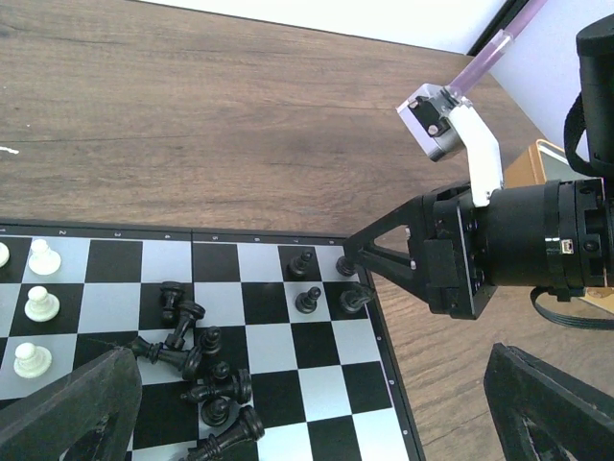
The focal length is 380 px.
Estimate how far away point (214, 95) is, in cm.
39.2
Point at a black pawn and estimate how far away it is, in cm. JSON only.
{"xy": [190, 311], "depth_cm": 22.6}
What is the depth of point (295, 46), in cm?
50.7
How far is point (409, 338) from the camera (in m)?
0.31
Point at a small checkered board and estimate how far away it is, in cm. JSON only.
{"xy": [329, 400], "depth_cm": 24.0}
